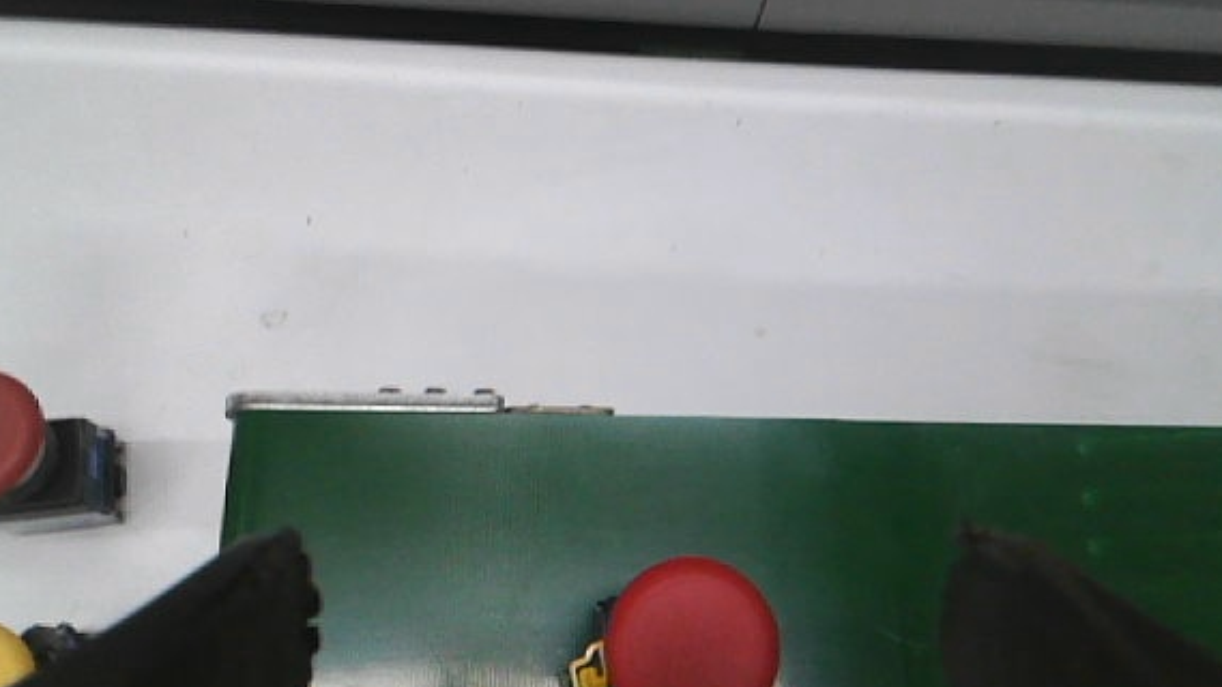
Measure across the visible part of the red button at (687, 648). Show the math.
Physical span ≈ 3.7 cm
Edges: (606, 648), (778, 648)
Span in pixels = 778 - 606 = 172 px
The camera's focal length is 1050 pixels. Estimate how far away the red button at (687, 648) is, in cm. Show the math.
Depth = focal length * physical span / span in pixels = 1050 * 3.7 / 172 = 22.6 cm
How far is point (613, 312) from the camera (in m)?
0.39
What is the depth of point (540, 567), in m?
0.30
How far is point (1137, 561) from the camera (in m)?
0.31
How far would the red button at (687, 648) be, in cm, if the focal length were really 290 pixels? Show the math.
Depth = focal length * physical span / span in pixels = 290 * 3.7 / 172 = 6.2 cm
